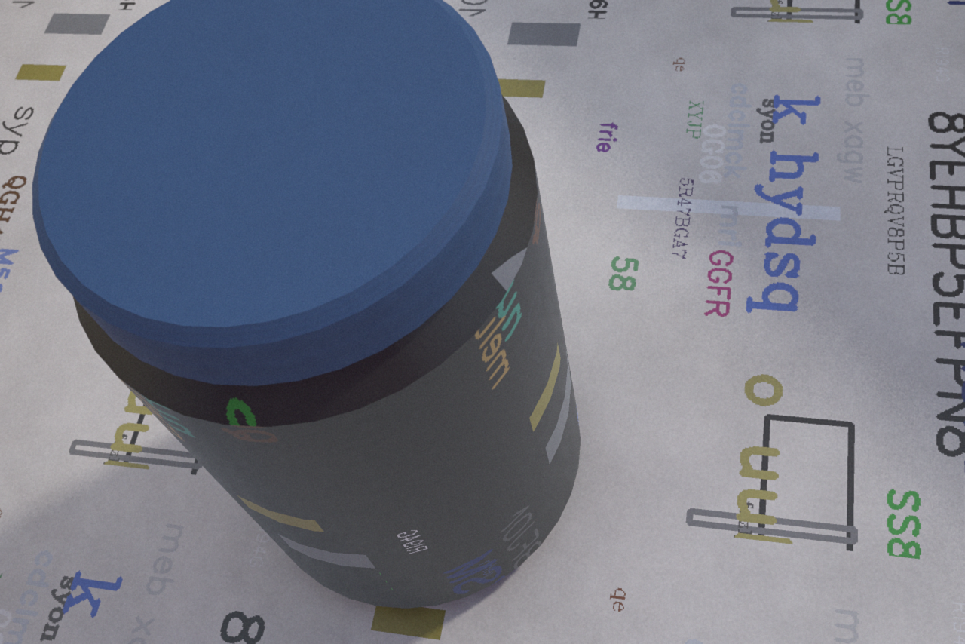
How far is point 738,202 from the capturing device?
28.4 cm

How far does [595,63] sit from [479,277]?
0.566 feet

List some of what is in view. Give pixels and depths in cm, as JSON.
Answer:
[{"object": "jar", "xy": [325, 280], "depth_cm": 14.3}]

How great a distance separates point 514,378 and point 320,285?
0.157 ft

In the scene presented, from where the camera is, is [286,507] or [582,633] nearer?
[286,507]

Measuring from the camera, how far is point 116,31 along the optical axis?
35.1cm

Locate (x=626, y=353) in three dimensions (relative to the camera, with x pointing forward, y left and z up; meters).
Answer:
(0.267, -0.035, -0.008)

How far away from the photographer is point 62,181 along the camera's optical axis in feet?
0.520

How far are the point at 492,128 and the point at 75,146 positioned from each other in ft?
0.203

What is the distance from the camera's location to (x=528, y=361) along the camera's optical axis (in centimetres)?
18.3

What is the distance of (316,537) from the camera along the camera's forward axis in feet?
0.657

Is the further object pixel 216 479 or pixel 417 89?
pixel 216 479

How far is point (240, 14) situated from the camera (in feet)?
0.558

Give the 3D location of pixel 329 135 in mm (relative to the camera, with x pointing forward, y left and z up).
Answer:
(155, 22, 26)

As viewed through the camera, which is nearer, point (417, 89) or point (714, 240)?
point (417, 89)

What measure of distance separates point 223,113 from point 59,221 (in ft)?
0.091

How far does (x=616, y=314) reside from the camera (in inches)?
10.74

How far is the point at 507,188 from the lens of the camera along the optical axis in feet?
0.525
